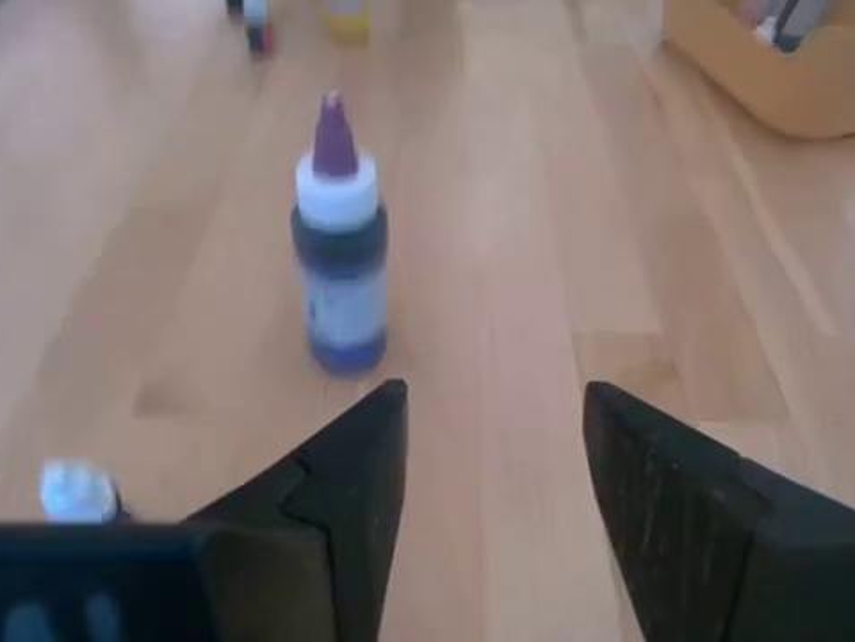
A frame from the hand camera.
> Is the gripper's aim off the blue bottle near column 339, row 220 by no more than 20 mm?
No.
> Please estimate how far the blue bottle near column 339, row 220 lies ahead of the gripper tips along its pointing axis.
93 mm.
